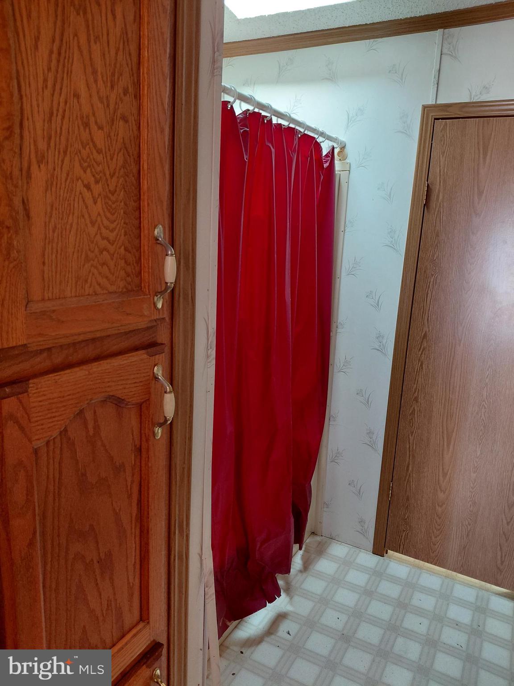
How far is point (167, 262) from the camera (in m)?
0.708
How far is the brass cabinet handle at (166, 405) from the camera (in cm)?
75.7
